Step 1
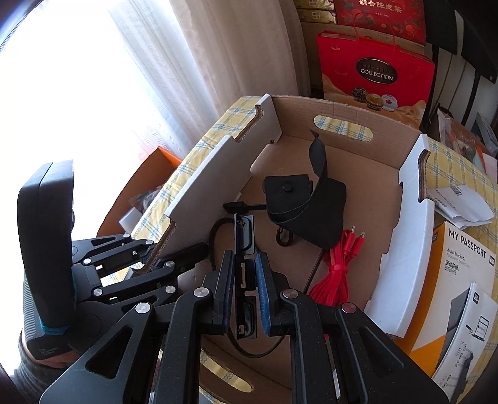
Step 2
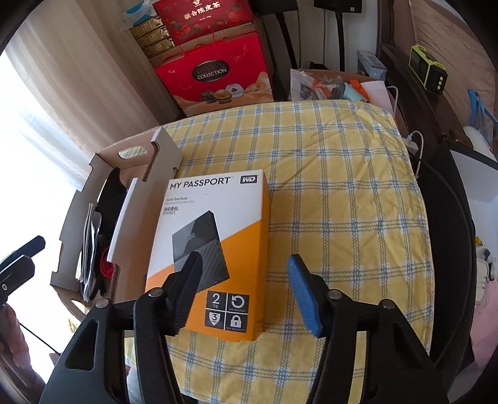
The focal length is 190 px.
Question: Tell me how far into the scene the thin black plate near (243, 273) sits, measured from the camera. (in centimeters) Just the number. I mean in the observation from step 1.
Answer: 10.8

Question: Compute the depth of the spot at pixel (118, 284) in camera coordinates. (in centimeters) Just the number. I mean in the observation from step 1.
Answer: 10.3

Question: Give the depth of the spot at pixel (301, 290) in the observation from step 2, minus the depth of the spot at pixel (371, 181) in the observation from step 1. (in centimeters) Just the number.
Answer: -7.6

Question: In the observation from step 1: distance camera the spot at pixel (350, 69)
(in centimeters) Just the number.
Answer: 35.4

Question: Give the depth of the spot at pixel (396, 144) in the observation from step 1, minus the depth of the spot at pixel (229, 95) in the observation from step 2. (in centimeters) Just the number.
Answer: -40.4

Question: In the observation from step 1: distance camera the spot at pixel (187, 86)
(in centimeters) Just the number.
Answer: 31.7

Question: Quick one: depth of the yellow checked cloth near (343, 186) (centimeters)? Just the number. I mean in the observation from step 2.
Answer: 18.2

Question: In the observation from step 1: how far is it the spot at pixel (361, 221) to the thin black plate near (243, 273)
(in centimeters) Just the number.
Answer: 12.0

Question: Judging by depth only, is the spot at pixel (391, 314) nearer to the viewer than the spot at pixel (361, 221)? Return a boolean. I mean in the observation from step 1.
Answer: True

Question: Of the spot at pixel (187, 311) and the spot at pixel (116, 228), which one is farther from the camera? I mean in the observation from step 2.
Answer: spot at pixel (116, 228)

